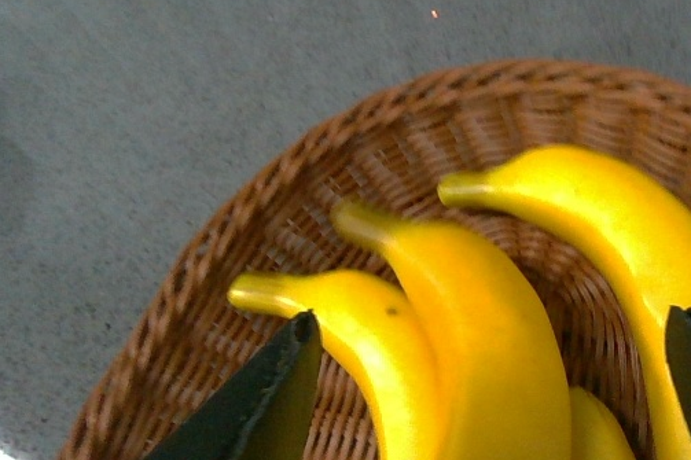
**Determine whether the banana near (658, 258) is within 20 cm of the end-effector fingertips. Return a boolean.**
true

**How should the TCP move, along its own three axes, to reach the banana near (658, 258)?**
7.2 cm to the right / 4.3 cm down / 7.9 cm forward

